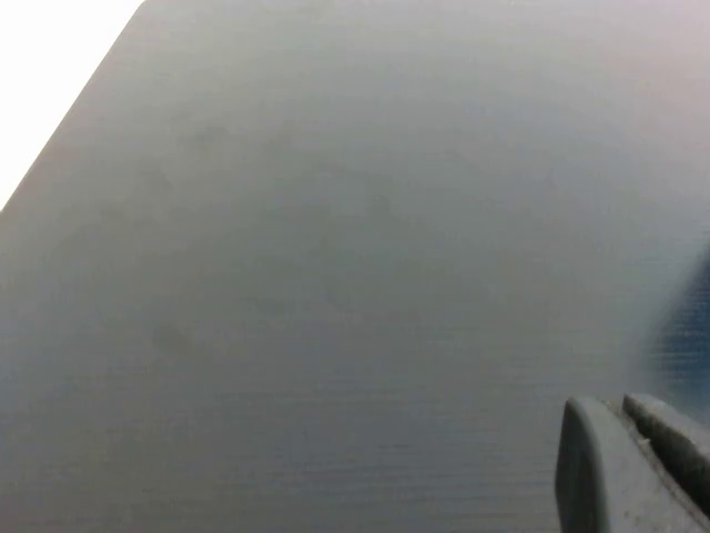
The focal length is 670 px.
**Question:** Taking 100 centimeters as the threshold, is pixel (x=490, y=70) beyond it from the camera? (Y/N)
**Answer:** N

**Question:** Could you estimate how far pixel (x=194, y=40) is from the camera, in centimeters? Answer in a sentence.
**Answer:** Looking through the camera, pixel (x=194, y=40) is about 46.7 centimeters away.

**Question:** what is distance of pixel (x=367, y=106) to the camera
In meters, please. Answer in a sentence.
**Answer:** The distance from the camera to pixel (x=367, y=106) is 0.388 meters.

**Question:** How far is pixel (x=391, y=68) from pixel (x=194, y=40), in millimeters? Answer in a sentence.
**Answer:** Pixel (x=391, y=68) and pixel (x=194, y=40) are 141 millimeters apart.

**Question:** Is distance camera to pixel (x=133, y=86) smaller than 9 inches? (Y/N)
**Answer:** N

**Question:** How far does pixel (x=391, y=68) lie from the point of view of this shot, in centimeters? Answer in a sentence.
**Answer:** Relative to the camera, pixel (x=391, y=68) sits at a depth of 43.3 centimeters.

